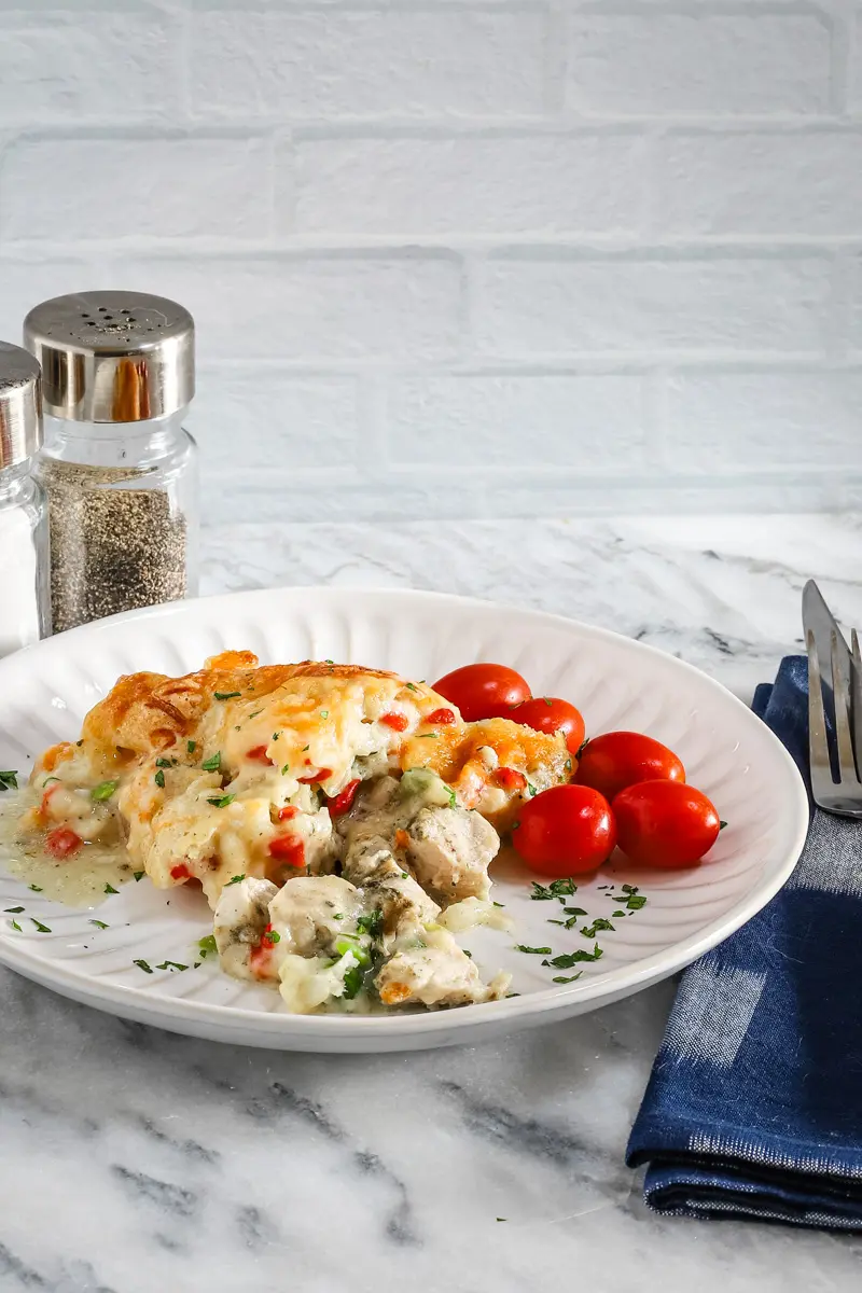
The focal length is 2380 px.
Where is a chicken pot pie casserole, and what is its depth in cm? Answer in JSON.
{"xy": [305, 819], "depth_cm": 54.9}
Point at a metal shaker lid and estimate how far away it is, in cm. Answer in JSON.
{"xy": [112, 356], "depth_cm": 64.6}
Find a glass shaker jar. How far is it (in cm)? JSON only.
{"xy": [116, 452], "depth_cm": 68.3}
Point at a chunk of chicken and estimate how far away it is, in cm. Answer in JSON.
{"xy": [435, 975], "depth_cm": 50.4}
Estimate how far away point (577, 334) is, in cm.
82.0
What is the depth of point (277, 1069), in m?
0.52
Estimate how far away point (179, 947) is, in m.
0.53
